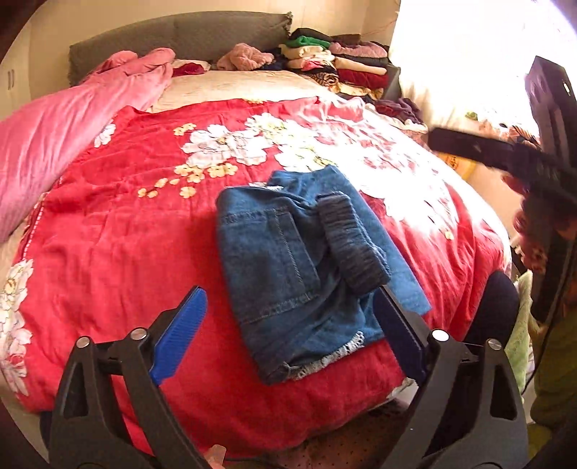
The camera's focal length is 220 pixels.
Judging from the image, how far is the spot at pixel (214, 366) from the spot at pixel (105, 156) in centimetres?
about 39.9 cm
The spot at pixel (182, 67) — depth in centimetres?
about 119.3 cm
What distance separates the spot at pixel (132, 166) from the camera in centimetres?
about 29.5 cm
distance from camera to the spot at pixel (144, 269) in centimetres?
about 19.2 cm
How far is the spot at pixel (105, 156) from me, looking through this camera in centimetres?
about 29.1 cm
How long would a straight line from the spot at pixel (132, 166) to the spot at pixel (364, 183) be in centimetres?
about 38.9 cm
